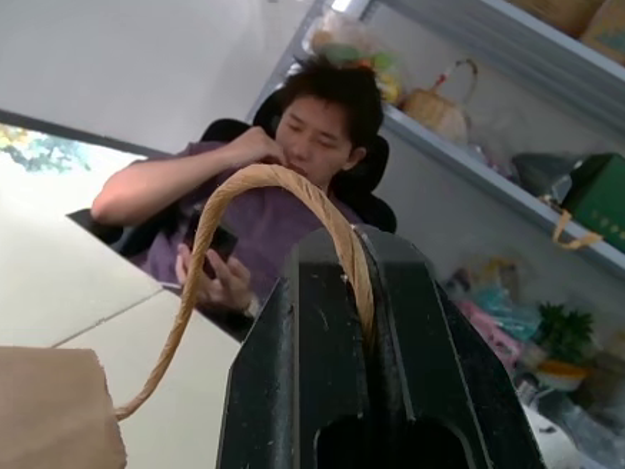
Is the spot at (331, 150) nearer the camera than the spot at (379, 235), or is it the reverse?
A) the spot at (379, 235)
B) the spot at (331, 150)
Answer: A
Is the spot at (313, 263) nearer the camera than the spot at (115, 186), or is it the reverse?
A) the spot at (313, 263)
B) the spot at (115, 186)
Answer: A
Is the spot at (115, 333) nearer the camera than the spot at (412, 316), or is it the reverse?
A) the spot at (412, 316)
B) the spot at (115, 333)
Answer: A
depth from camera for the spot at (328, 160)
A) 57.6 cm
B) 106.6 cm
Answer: B
